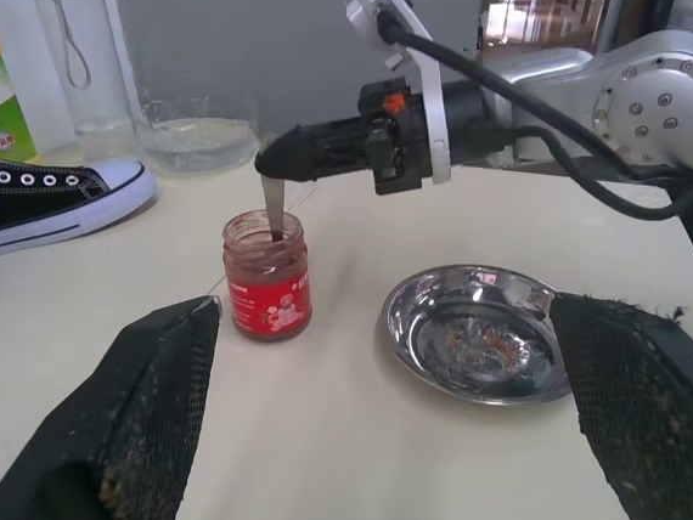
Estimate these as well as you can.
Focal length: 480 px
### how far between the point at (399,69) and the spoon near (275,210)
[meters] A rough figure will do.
It's about 0.12 meters.

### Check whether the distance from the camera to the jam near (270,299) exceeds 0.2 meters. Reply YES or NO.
YES

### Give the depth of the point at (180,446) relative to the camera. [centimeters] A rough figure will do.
Its depth is about 8 centimeters.

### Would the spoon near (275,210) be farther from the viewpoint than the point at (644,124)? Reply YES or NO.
YES

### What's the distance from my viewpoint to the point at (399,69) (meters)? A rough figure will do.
Close to 0.24 meters.

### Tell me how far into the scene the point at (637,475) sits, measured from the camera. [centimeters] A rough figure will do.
I'd estimate 7 centimeters.

